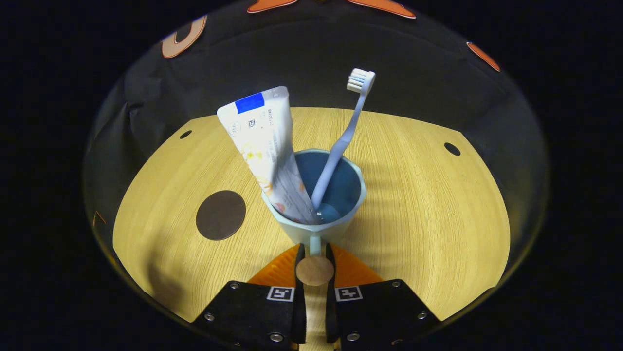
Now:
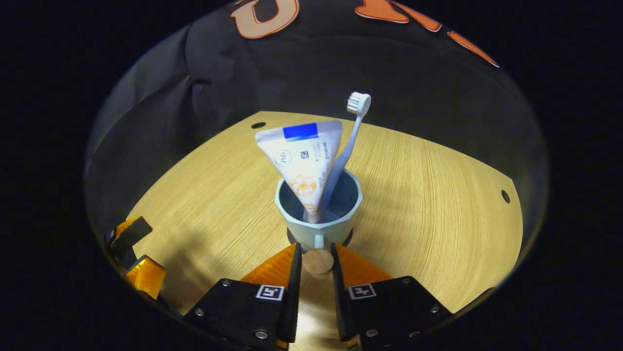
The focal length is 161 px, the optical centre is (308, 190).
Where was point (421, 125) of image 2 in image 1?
[380, 100]
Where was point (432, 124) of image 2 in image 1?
[392, 98]
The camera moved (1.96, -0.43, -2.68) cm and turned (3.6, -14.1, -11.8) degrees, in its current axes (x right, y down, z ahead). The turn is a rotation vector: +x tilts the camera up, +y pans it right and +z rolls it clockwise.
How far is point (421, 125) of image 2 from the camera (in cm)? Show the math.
In image 1: (380, 100)
Lens distortion: too large to triangulate
Depth by eye ≈ 31.5 cm
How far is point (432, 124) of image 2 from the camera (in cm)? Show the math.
In image 1: (392, 98)
Lens distortion: too large to triangulate
Depth by eye ≈ 29.0 cm
